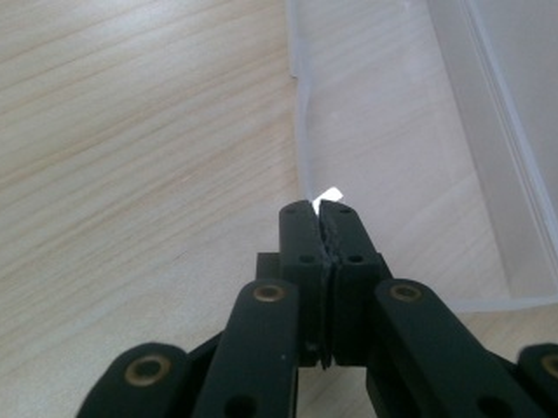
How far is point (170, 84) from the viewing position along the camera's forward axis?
0.147 meters

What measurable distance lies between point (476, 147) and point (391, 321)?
10.2 centimetres

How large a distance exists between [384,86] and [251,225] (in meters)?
0.079

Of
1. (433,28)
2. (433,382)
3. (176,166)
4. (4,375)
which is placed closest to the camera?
(433,382)

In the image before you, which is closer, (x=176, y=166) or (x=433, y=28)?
(x=176, y=166)

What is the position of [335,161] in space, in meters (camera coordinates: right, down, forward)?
(0.021, -0.018, 0.139)

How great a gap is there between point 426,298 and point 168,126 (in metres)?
0.107

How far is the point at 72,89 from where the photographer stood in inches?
5.56

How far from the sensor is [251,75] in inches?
5.99

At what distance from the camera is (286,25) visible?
0.166 meters

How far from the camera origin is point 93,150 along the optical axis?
13.2 cm

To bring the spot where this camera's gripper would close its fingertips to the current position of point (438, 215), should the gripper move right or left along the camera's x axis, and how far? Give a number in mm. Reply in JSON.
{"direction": "right", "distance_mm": 48}

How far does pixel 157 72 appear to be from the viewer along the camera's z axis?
0.487ft

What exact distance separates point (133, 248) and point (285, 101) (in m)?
0.079

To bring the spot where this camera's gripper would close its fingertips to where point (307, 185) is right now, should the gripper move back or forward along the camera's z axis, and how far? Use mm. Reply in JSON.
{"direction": "forward", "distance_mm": 19}

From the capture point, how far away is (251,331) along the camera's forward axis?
0.204ft

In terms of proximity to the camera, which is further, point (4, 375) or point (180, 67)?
point (180, 67)

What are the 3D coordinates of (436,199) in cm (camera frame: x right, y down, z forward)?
(5.7, -0.3, 13.7)

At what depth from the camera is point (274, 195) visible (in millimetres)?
131

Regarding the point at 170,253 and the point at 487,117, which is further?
the point at 487,117

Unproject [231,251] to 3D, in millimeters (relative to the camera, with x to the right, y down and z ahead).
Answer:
(-15, 14, 122)

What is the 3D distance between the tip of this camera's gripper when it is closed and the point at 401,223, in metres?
0.038

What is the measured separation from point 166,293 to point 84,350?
2.7 centimetres

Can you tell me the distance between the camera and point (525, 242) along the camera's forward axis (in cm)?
11.7

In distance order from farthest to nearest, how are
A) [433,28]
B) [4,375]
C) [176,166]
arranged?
1. [433,28]
2. [176,166]
3. [4,375]

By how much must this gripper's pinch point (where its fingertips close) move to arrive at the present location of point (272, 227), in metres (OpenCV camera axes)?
(-0.011, -0.001, 0.013)
